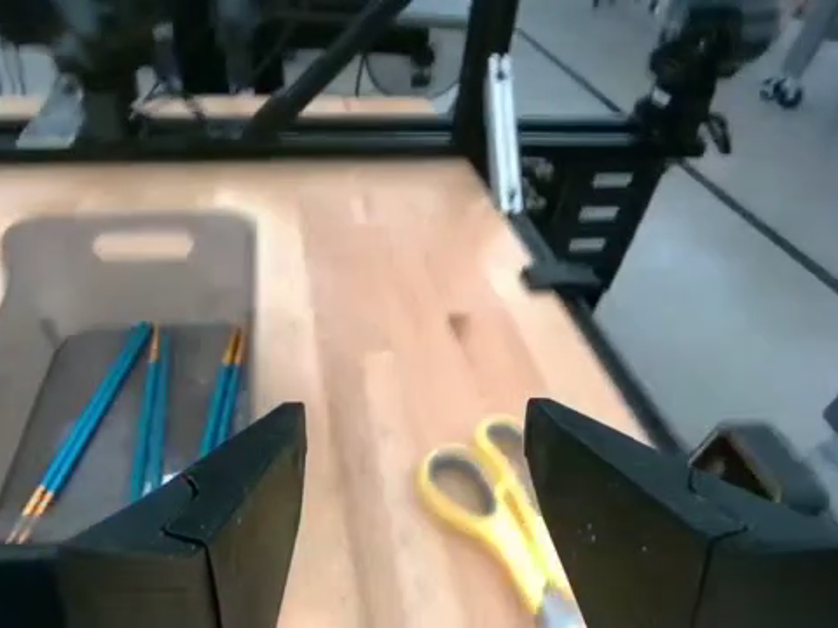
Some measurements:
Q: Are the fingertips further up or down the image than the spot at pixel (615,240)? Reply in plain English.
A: The fingertips are further down in the image.
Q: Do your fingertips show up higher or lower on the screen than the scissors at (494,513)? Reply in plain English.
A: In the shot, the fingertips appear higher than the scissors at (494,513).
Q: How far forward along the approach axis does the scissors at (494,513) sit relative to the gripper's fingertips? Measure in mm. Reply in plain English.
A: Still 132 millimeters.
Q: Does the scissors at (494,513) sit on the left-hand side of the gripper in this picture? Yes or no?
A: No
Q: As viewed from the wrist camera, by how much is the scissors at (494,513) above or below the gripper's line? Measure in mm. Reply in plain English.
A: Approximately 129 millimeters down.
